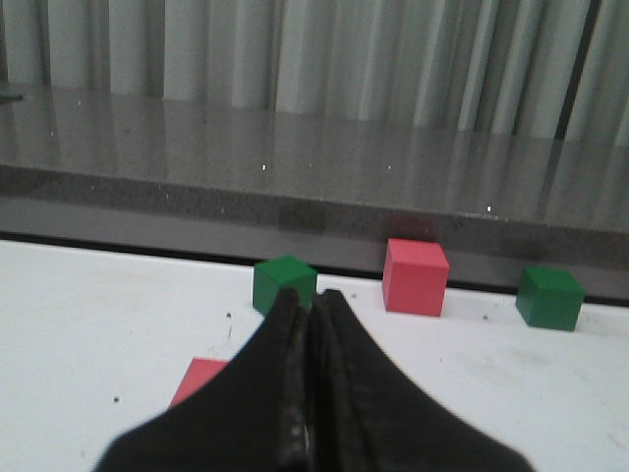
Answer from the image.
Checking: how far is the point at (597, 247) from my camera right now?

Maybe 55.9 centimetres.

Checking: how far is the point at (473, 383) from my camera right now?

Maybe 42.6 centimetres.

Checking: how far is the point at (111, 278) from my camera right now?

Maybe 54.2 centimetres.

Checking: how far is the point at (305, 65) from my camera right now?

Maybe 112.0 centimetres.

Checking: how far is the point at (58, 380) from my camera right now?

Maybe 38.6 centimetres.

Checking: how far is the point at (324, 58) from my camera right now?

Maybe 114.5 centimetres.

What's the camera's distance to the point at (340, 82)?

It's 116.2 centimetres away.

